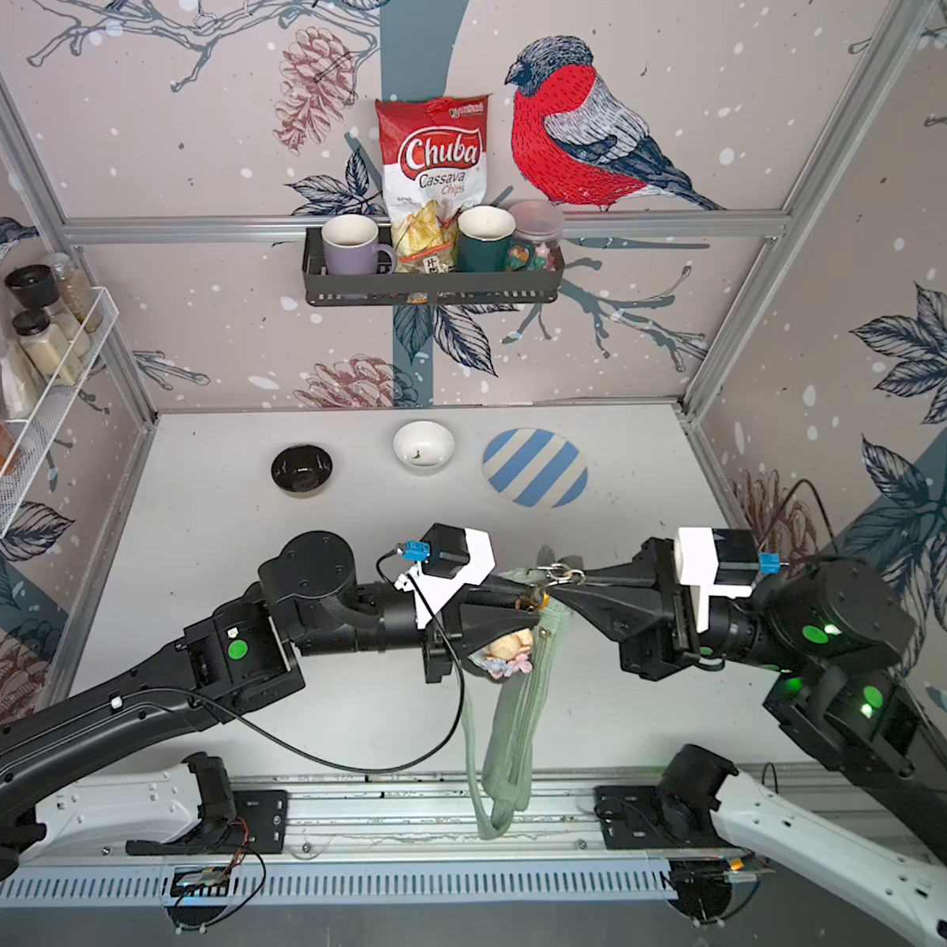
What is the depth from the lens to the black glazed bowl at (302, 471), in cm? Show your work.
Edge pixels: (271, 471), (333, 471)
True span ≈ 11.5 cm
Span in pixels = 333 - 271 = 62 px
Focal length ≈ 570 px
Depth = focal length · true span / span in pixels = 570 · 11.5 / 62 = 105.7 cm
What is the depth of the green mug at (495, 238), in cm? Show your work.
Edge pixels: (495, 205), (495, 271)
True span ≈ 9.8 cm
Span in pixels = 271 - 205 = 66 px
Depth = focal length · true span / span in pixels = 570 · 9.8 / 66 = 84.6 cm
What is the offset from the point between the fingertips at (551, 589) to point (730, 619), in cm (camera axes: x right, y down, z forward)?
13.5, 1.9, -1.9
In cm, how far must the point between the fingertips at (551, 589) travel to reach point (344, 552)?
17.4
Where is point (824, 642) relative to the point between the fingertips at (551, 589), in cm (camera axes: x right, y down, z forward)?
17.3, 2.2, -6.6
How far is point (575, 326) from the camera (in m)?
1.169
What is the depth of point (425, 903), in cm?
69.5
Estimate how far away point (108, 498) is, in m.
1.146
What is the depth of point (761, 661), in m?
0.457
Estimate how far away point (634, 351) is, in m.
1.213
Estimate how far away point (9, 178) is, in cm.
85.4
